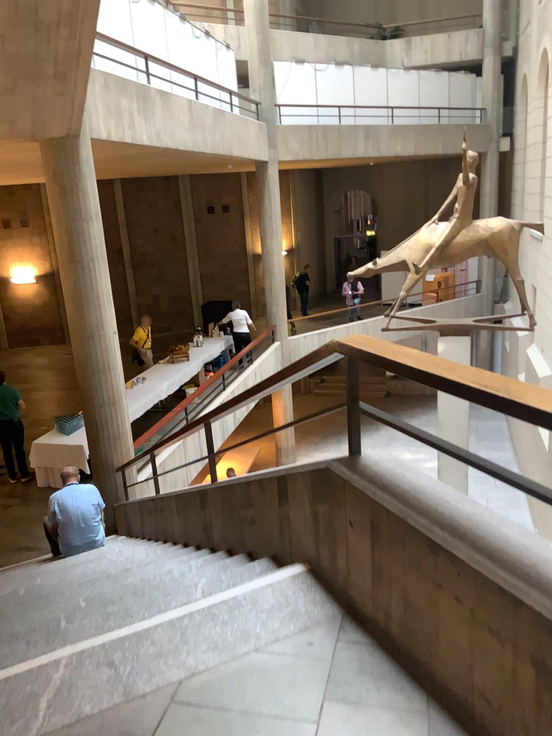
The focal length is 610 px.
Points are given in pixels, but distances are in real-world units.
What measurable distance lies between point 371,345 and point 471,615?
32.4 inches

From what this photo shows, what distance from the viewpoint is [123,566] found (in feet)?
12.7

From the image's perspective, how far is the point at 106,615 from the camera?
261cm

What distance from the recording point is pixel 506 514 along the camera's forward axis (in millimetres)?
1812

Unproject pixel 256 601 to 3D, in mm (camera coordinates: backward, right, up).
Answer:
(-2258, -70, -892)

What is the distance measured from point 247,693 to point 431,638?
0.58 meters

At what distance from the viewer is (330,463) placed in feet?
7.45

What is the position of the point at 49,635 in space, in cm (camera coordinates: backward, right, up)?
(-253, -94, -114)

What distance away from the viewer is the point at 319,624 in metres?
2.11

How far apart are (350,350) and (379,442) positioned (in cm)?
46

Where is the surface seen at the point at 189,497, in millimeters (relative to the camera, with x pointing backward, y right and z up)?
(-3920, -546, -883)

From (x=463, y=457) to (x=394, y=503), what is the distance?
0.97ft

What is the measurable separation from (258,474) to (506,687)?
4.91 ft

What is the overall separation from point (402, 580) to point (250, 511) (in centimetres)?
132

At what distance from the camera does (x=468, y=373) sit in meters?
1.60

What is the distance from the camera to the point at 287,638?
2062 mm

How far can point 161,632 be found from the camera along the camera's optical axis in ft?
6.98

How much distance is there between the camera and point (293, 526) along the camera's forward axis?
100 inches
